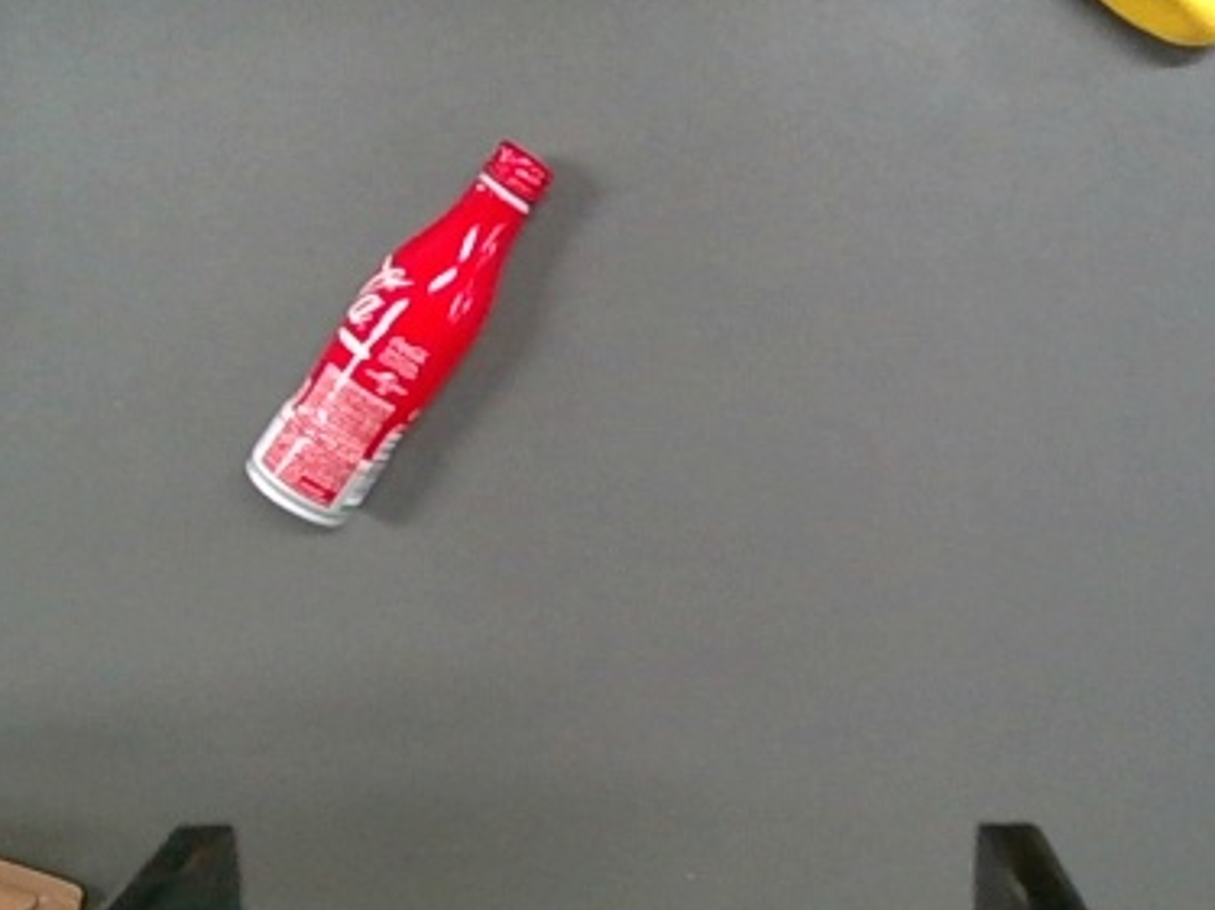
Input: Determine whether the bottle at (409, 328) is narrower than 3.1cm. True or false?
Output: false
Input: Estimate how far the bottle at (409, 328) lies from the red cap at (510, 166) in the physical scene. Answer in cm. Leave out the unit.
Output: 8
